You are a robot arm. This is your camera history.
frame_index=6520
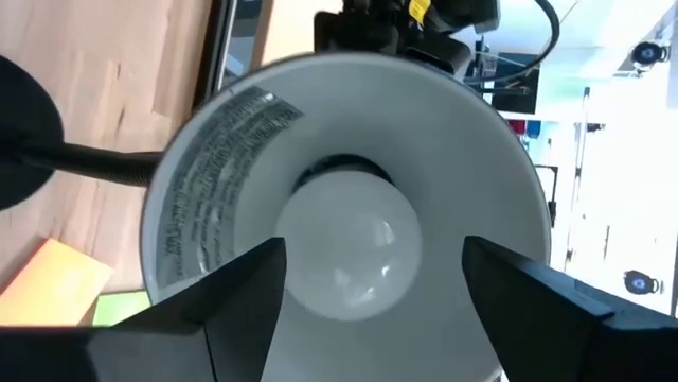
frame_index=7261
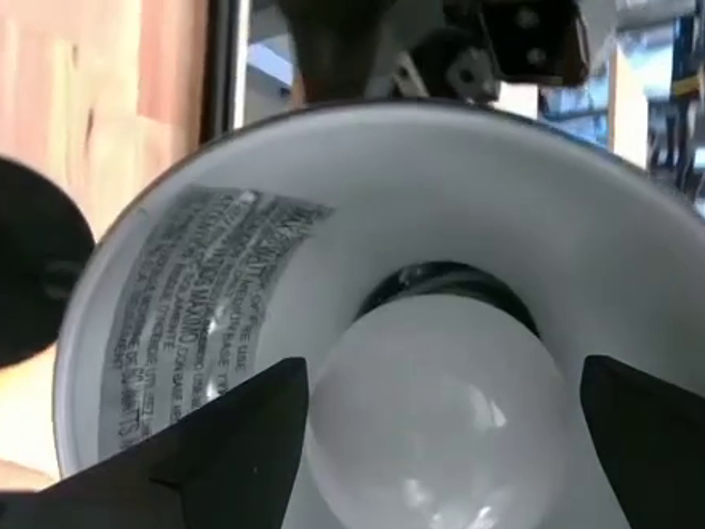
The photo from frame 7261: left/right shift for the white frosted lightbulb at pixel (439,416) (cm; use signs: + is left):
+0.3
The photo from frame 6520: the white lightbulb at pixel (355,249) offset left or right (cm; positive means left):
+0.6
